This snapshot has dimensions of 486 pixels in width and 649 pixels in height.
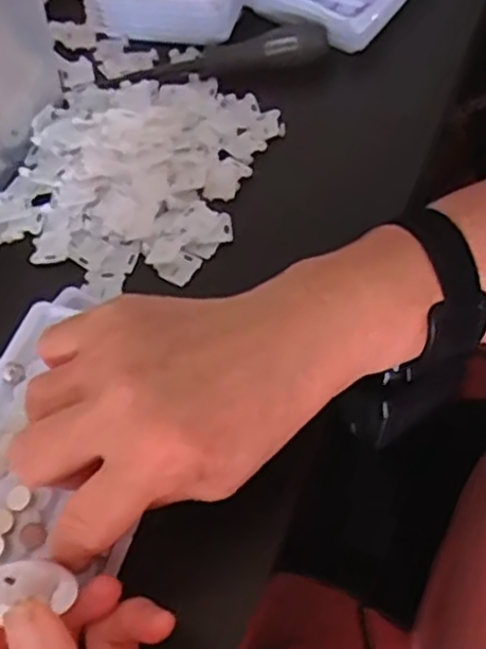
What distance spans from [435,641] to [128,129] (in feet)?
1.119

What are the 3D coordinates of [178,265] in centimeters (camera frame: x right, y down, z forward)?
(-3.4, -3.1, 41.7)

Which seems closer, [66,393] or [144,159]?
[66,393]

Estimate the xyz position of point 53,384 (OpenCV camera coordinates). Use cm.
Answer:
(-7.4, 2.4, 30.5)

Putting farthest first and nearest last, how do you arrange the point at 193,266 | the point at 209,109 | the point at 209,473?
1. the point at 209,109
2. the point at 193,266
3. the point at 209,473

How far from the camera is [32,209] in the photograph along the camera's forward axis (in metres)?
0.447

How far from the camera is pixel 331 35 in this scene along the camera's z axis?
0.486 meters

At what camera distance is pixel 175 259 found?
418 mm

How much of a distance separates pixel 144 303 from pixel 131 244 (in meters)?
0.132

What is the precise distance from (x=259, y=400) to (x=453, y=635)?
0.198m

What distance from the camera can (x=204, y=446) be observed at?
266 millimetres

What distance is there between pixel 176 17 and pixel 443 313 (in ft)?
0.925

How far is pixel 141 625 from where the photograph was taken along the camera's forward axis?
0.279m

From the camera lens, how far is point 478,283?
12.76 inches

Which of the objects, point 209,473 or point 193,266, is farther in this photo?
point 193,266

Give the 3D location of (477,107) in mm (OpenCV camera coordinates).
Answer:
(319, -294, 1015)

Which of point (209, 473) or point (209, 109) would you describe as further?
point (209, 109)

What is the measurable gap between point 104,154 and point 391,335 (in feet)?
0.702

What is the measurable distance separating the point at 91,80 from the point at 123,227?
128 mm

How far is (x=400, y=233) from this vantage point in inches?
12.78

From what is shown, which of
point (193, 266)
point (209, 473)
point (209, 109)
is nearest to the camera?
point (209, 473)

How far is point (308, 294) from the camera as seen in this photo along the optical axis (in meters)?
0.306

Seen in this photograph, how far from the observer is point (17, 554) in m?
0.325
